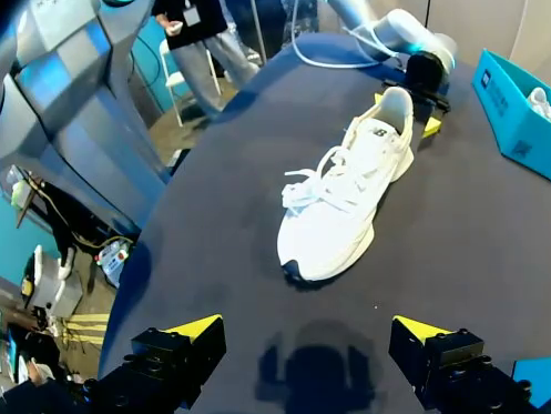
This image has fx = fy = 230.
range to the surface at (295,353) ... 23 centimetres
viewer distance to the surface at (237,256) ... 31 centimetres
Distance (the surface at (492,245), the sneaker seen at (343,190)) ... 26 centimetres
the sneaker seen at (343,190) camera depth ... 24 centimetres
